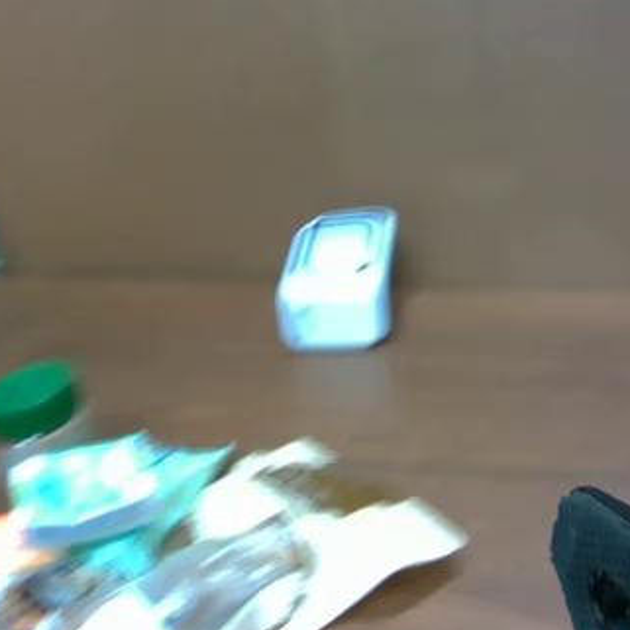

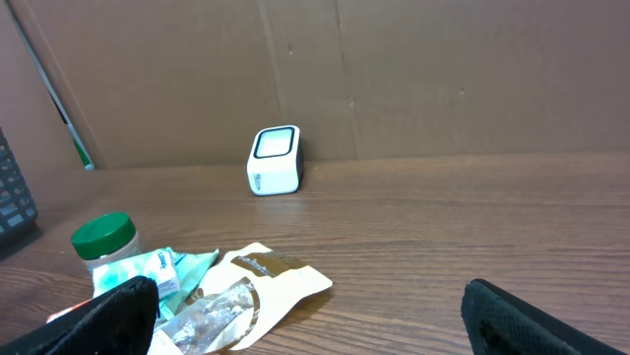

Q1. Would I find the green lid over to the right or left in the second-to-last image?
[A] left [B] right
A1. A

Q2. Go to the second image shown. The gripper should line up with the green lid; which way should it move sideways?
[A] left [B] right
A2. A

